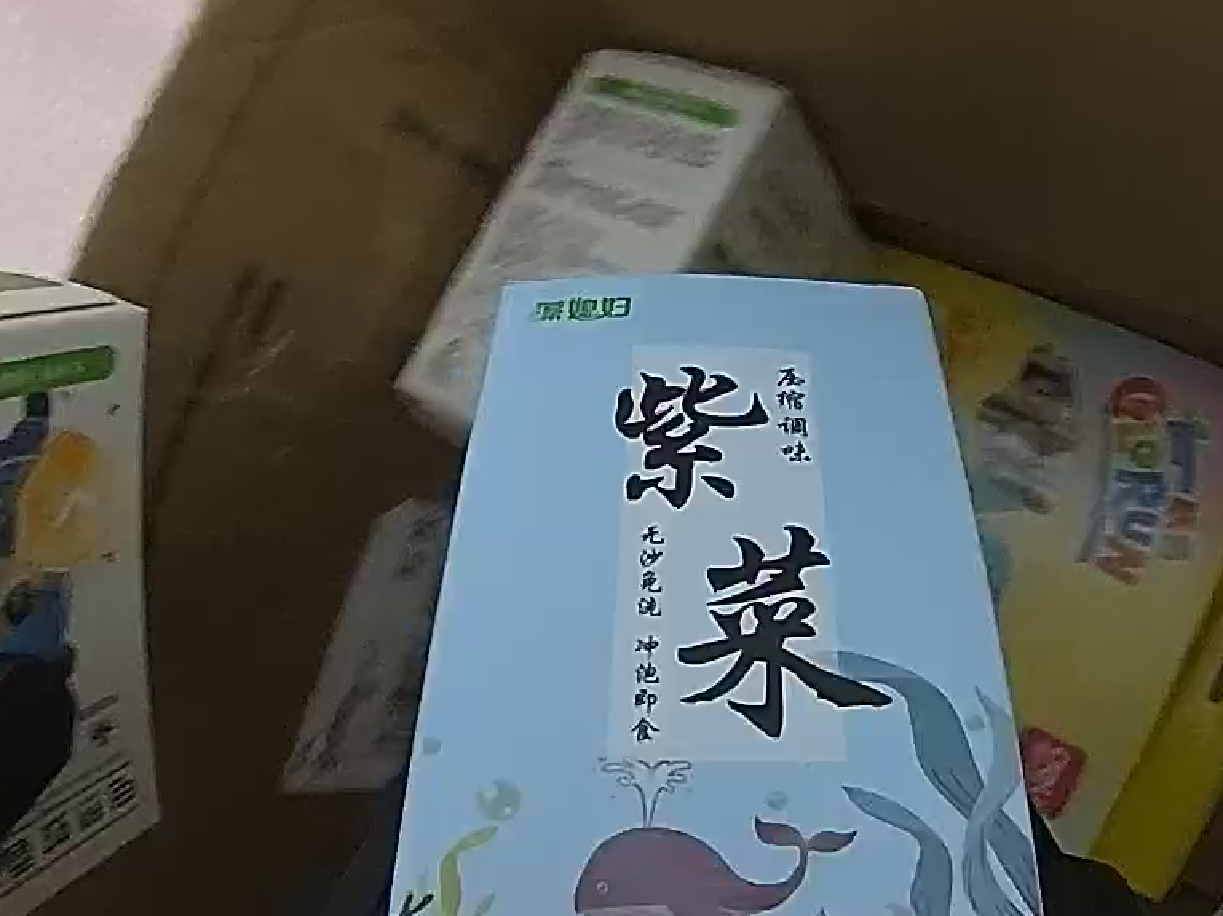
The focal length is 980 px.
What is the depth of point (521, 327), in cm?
13.4
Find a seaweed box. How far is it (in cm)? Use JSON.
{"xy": [714, 821], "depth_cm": 9.1}
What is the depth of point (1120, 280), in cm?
21.1
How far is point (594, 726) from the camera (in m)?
0.098
